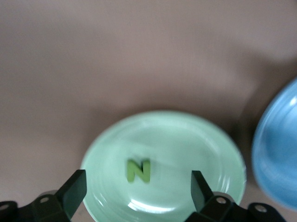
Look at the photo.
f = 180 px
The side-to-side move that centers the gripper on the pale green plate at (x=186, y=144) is 5 centimetres to the right.
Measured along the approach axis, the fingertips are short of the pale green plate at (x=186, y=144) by 6 centimetres.
